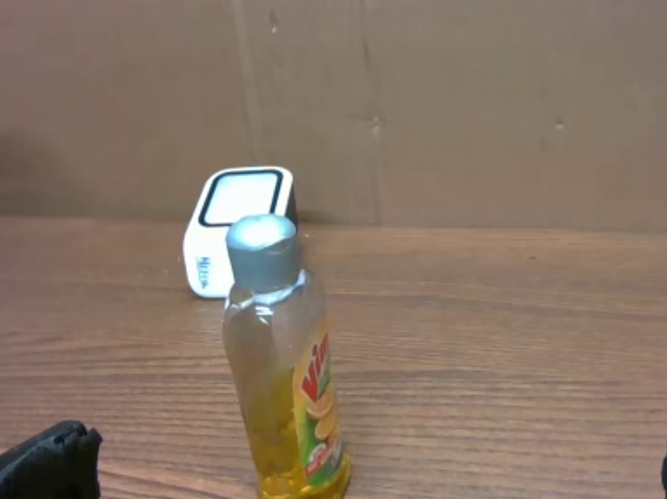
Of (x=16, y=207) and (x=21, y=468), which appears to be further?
(x=16, y=207)

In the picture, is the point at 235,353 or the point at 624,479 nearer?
the point at 235,353

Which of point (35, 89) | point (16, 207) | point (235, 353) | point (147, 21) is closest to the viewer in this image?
point (235, 353)

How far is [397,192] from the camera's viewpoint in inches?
25.00

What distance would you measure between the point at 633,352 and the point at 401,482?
0.204m

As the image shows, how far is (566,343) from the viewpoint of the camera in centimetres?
41.1

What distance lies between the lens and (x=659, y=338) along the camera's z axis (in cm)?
40.3

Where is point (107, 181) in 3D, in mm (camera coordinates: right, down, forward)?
(-287, -88, 759)

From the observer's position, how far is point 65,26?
2.237 ft

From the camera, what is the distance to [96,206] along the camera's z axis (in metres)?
0.782

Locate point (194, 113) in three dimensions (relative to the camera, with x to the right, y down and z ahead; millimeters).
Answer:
(-159, -158, 676)

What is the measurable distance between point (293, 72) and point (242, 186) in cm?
14.6

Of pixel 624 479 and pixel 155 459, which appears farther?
pixel 155 459

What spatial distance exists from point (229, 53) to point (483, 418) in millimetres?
473

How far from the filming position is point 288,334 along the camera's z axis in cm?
25.8

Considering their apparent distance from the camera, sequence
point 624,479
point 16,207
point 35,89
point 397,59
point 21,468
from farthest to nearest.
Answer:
point 16,207 → point 35,89 → point 397,59 → point 624,479 → point 21,468

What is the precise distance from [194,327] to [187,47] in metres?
0.328

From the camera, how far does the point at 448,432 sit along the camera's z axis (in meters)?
0.347

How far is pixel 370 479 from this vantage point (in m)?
0.323

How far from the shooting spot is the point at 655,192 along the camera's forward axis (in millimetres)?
544

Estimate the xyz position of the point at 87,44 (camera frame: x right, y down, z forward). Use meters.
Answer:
(-0.281, -0.238, 0.683)

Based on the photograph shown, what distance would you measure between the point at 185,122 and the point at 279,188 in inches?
7.77

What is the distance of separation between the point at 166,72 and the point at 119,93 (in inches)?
2.86
